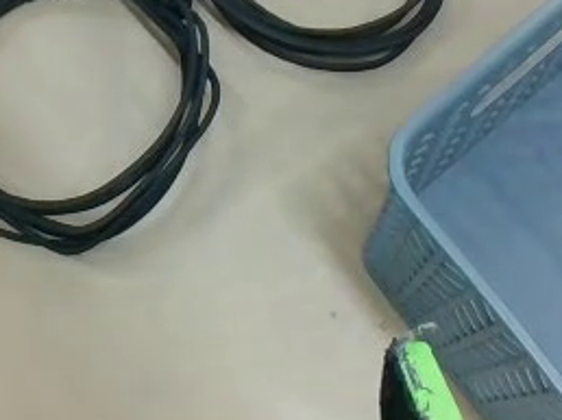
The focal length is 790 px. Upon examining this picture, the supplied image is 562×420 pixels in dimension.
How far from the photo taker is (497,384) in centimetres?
33.1

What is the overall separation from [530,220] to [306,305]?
0.133 m

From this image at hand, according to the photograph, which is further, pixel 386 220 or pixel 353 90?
pixel 353 90

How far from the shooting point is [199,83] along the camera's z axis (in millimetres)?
401

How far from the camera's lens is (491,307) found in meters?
0.283

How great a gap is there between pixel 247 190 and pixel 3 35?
0.169 metres

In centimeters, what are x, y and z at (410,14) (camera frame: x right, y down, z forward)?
(7.8, -11.3, 44.9)

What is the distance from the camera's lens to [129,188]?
0.395 m

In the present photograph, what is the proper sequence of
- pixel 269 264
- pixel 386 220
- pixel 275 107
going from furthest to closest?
pixel 275 107, pixel 269 264, pixel 386 220

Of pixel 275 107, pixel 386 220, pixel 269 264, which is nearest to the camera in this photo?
pixel 386 220

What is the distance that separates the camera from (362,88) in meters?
0.437

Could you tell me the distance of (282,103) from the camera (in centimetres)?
43.0

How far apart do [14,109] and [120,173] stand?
7.2 cm

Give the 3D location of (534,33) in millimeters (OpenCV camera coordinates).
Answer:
(109, -72, 317)

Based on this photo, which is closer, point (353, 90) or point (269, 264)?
point (269, 264)

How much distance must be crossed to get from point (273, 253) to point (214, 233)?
0.032 m

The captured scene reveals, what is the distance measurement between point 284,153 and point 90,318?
13.4 centimetres

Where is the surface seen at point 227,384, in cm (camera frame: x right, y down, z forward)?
(-2.5, 8.6, 38.4)

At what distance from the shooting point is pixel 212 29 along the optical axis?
0.440m

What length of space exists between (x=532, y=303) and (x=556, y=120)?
10.8 centimetres

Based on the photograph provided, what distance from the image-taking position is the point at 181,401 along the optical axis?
1.244 ft

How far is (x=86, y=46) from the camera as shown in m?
0.430

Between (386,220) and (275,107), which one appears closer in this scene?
(386,220)
